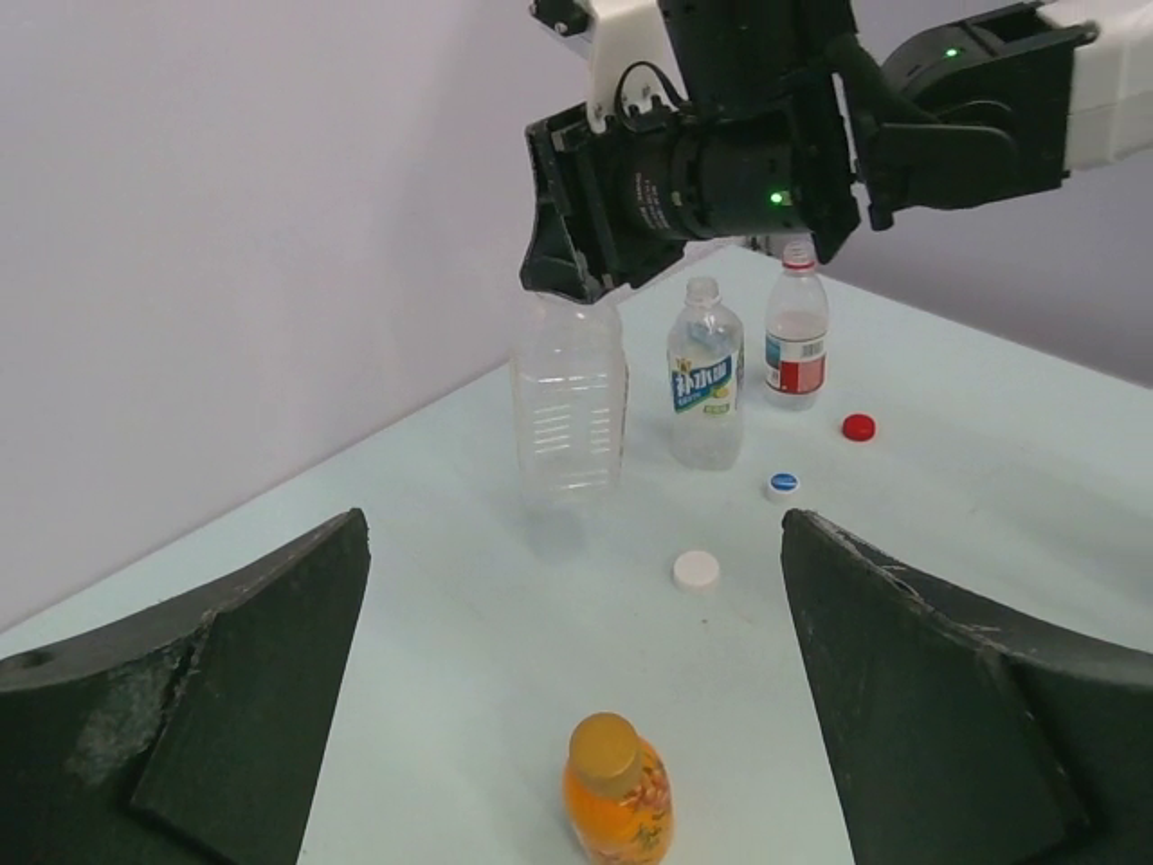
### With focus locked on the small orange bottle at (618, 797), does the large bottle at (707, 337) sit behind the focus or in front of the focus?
Behind the focus.

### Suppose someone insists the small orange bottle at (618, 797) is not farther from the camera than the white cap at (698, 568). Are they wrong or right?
Right.

